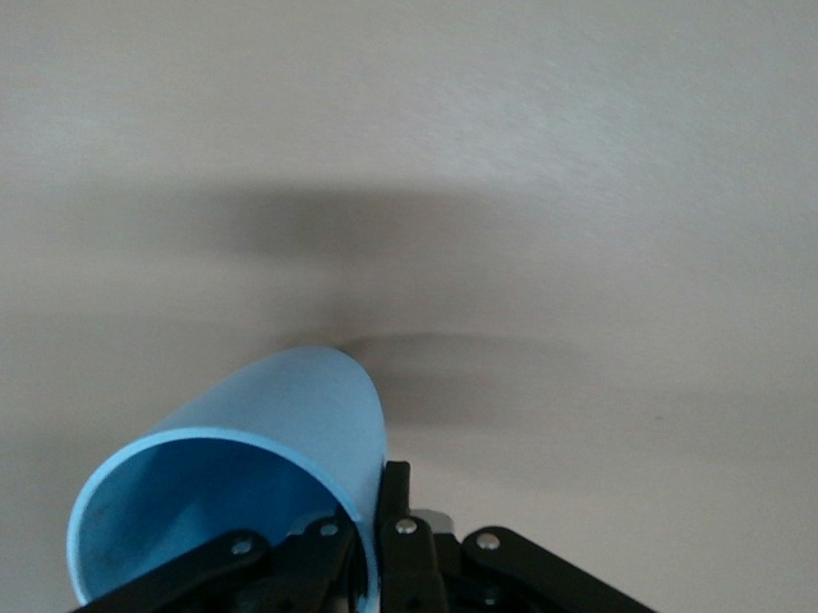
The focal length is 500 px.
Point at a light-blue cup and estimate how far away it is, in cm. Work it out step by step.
Location: (283, 443)
Opposite edges: (93, 473), (378, 479)
Apparent size = √((378 - 93)² + (479 - 473)²) = 285 px
Real size ≈ 7.1 cm
Distance = focal length · real size / apparent size = 500 · 7.1 / 285 = 12.5 cm
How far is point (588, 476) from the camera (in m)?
0.25
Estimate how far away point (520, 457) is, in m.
0.25
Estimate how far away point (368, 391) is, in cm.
20.0
